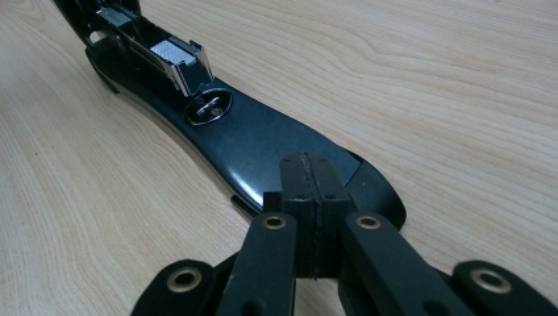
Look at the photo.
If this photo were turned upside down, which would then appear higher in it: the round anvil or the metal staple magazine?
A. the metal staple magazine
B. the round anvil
B
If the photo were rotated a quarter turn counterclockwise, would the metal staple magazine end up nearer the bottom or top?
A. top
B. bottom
B
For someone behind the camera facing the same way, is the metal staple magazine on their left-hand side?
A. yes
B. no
A
